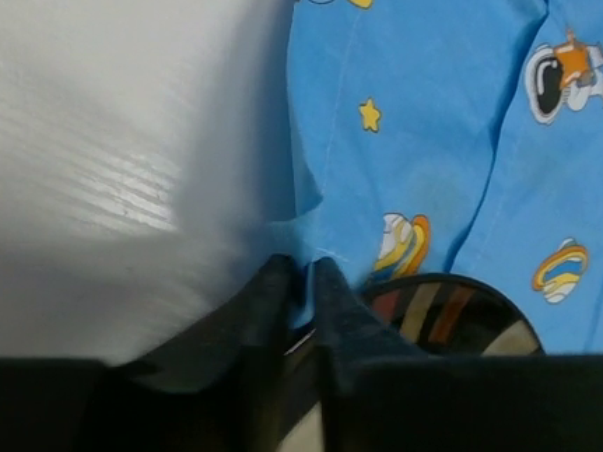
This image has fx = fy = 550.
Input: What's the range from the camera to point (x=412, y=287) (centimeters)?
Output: Roughly 18.7 centimeters.
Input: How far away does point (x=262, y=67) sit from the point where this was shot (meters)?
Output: Roughly 0.165 meters from the viewpoint.
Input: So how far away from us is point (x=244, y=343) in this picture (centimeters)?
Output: About 9.0 centimeters from the camera.
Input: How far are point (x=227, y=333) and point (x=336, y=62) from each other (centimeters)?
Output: Around 11.6 centimeters.
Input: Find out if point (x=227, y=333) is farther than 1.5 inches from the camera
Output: Yes.
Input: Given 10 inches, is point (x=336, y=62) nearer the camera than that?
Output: Yes.
